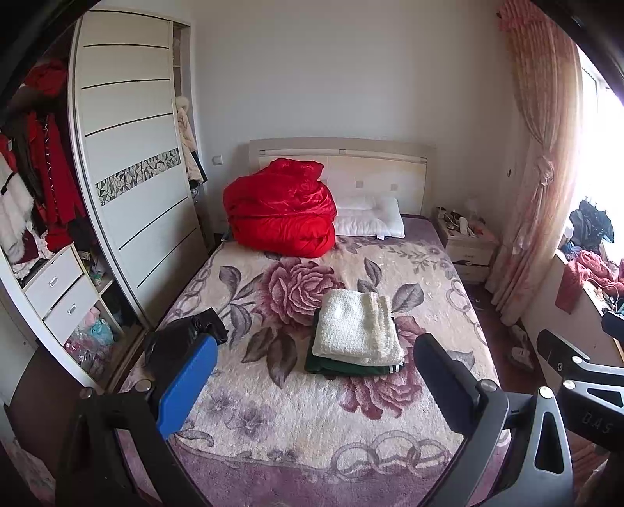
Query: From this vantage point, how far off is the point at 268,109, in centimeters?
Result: About 150.5 centimeters from the camera.
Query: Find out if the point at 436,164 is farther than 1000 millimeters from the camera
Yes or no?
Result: yes
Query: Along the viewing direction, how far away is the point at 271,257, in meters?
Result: About 1.392 meters from the camera.
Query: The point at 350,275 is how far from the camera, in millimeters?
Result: Approximately 1244 millimeters.
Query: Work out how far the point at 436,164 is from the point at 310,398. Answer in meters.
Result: Roughly 1.796 meters.
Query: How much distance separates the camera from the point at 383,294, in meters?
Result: Somewhere near 1.113 meters.
